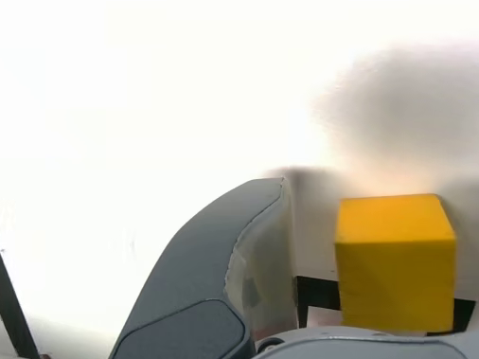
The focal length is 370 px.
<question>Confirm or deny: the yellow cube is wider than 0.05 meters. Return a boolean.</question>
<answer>false</answer>
